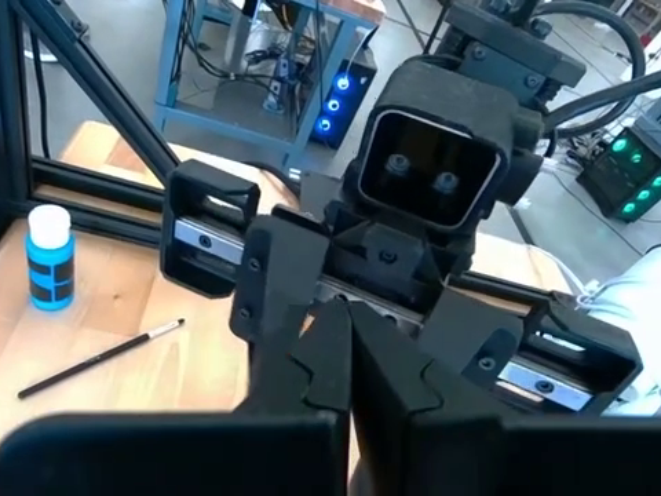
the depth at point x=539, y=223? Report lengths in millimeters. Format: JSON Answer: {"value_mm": 2700}
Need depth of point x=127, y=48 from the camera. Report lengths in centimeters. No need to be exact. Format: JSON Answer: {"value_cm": 223}
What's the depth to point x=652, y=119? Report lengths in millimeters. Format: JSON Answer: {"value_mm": 3257}
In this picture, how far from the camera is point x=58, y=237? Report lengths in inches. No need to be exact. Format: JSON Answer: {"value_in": 13}
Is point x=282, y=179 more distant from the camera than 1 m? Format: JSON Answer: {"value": false}
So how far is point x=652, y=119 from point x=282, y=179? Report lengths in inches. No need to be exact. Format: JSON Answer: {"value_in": 143}
